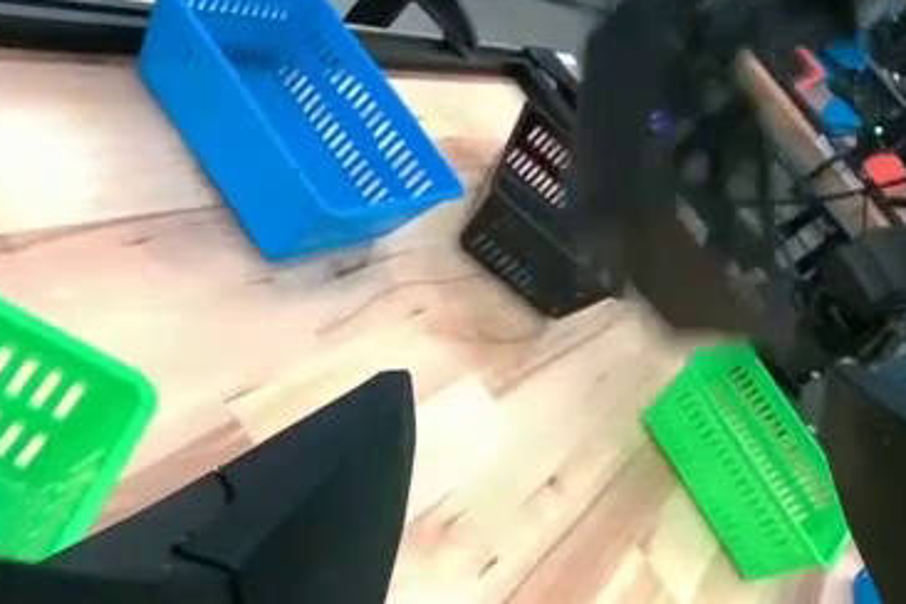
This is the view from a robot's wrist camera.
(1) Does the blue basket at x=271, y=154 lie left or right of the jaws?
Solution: left
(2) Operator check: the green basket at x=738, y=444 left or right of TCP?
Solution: right
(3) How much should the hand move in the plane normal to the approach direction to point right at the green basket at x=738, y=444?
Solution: 11.1 cm right, 22.4 cm down
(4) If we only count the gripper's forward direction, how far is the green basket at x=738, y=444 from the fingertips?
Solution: roughly 34.2 cm
